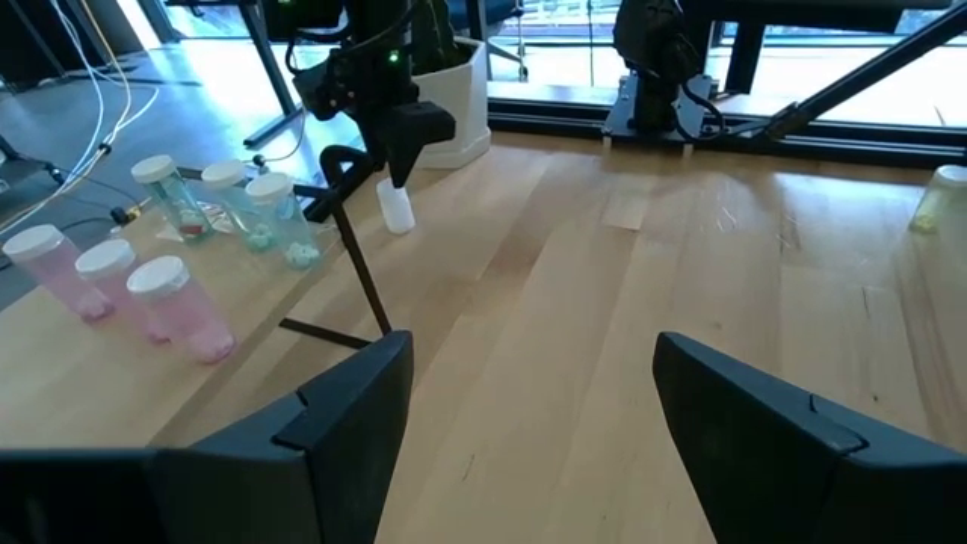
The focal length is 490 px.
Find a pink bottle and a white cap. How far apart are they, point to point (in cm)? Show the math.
Pink bottle: pixel (46, 254), depth: about 28.4 cm
White cap: pixel (109, 257), depth: about 25.9 cm
Difference across the image: about 5.7 cm
Depth difference = 28.4 - 25.9 = 2.5 cm
Straight-line distance = sqrt(difference across the image^2 + depth difference^2) = sqrt(5.7^2 + 2.5^2) = 6.2 cm
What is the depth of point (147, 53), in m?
4.261
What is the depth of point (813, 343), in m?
0.413
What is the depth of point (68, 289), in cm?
30.2
